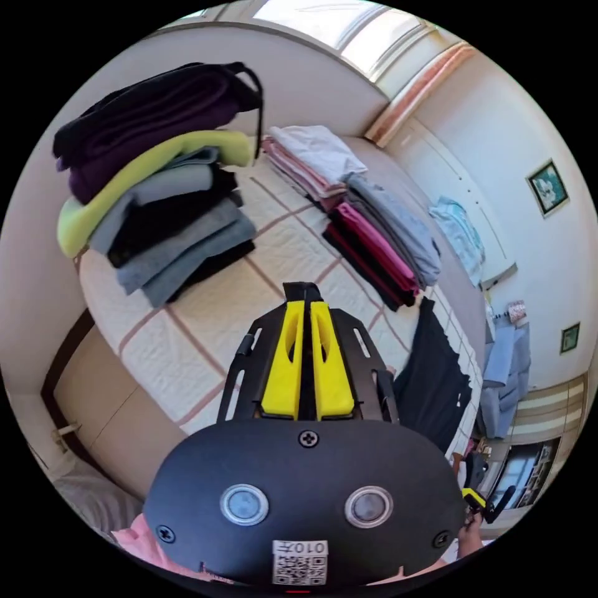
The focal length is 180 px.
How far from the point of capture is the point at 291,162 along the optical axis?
1.328 ft

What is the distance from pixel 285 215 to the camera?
1.378 feet

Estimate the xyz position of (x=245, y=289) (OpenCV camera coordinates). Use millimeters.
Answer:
(-106, -30, 332)

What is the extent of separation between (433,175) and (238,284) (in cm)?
213.8

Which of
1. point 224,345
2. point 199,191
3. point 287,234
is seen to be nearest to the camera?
point 199,191

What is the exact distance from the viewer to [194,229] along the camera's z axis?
0.208 metres

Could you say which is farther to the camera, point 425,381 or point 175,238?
point 425,381

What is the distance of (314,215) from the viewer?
0.459 meters

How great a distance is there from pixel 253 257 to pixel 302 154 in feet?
1.085

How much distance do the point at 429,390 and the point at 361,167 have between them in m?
0.765

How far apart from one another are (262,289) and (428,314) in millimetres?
567

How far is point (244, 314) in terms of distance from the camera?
0.318 m

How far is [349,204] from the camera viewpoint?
1.149 ft

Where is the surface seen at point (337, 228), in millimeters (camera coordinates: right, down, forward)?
(95, -193, 411)

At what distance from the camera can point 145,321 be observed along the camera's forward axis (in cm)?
24.2

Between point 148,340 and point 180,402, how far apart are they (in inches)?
4.86

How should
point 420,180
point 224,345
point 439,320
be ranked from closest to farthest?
point 224,345 < point 439,320 < point 420,180

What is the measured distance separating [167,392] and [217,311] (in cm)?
17.6

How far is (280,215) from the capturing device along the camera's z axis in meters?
0.414

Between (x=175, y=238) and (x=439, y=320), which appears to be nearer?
(x=175, y=238)

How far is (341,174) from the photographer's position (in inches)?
15.20

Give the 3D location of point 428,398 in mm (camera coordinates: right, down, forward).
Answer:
(434, 316, 446)

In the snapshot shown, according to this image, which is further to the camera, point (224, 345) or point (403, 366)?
point (403, 366)
